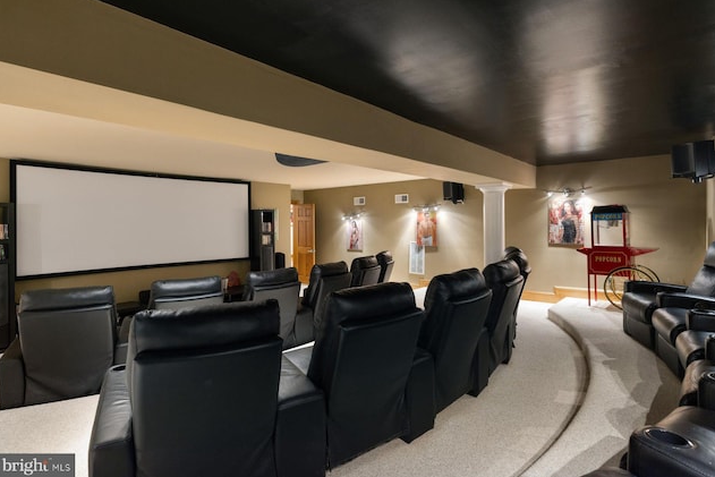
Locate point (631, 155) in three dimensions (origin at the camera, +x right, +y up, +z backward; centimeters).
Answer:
(427, 129, -583)

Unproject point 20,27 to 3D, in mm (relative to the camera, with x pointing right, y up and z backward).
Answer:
(-1296, 812, -1450)

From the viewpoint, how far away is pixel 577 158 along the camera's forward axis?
6012 mm

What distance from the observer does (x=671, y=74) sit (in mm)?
2624

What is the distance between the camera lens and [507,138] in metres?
4.56

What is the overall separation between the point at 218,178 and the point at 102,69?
6587 mm

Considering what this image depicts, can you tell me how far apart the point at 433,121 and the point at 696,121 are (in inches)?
109

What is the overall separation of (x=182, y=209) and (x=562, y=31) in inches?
280

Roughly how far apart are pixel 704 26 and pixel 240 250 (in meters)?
7.94

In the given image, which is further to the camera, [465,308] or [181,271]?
[181,271]

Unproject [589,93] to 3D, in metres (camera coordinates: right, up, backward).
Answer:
(1.85, 1.16, -2.99)

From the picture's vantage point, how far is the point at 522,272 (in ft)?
12.6

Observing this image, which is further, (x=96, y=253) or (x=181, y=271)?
(x=181, y=271)

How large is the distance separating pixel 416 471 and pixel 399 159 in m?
2.55

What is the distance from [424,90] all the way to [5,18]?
7.63ft

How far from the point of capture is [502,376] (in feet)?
11.2

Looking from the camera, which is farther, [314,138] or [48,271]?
[48,271]

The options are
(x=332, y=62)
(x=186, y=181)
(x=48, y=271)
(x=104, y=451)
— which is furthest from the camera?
(x=186, y=181)

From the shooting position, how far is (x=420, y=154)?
3.82 metres

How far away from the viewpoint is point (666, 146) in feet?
16.9

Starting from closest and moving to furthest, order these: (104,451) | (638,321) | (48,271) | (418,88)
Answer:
(104,451)
(418,88)
(638,321)
(48,271)

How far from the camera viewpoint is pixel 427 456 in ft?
7.33

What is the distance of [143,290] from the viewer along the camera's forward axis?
6.81 m
